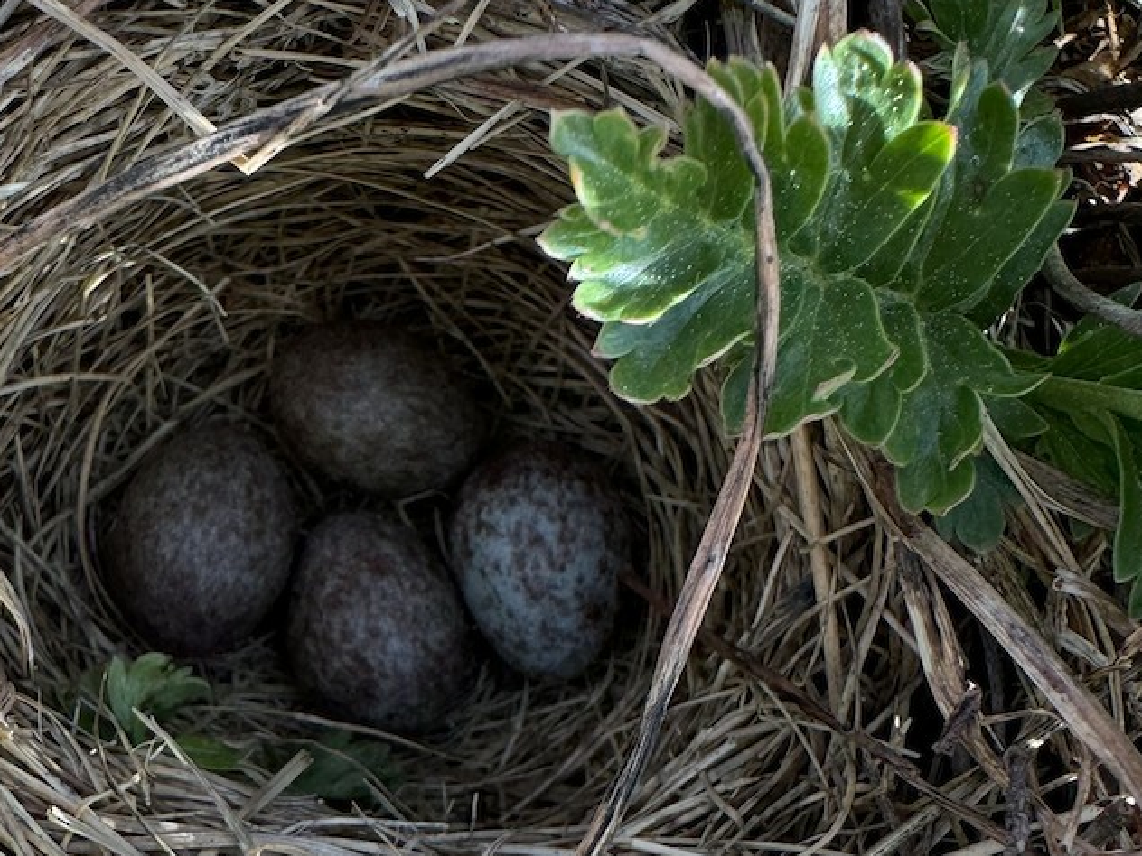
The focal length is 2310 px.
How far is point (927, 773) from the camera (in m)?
0.165
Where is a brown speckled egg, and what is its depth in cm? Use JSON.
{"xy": [203, 540], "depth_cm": 20.3}
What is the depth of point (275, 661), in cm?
21.6
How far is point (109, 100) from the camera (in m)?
0.172
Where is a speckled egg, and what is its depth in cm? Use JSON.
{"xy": [539, 555], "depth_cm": 20.0}
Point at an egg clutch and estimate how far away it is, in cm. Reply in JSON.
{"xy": [371, 533], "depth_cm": 21.0}
